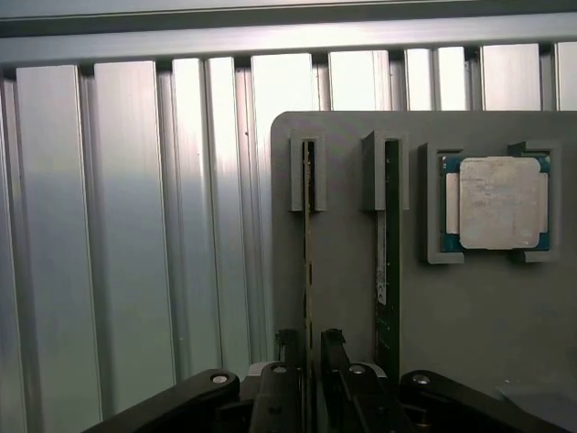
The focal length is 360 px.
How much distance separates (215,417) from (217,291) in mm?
92

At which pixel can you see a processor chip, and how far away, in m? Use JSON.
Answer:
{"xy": [496, 202], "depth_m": 0.166}

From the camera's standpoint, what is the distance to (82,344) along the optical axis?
18.2cm

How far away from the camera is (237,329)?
18.5 cm

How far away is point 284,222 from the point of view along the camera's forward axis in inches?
7.05

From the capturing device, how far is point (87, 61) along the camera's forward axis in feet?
0.595

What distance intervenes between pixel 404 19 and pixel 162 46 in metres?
0.126

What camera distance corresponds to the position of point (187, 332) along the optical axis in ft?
0.603

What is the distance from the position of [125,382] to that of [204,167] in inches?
4.62

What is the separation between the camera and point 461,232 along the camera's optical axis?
0.166m

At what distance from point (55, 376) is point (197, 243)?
0.101m

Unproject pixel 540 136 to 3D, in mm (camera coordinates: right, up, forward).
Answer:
(127, 40, 181)

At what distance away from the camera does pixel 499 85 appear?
186 millimetres

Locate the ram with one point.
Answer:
(310, 243)

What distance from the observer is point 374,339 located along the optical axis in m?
0.178

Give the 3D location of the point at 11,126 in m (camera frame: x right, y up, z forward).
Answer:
(-0.142, 0.046, 0.181)

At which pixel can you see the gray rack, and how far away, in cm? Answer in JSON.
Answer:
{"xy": [342, 297], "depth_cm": 17.8}
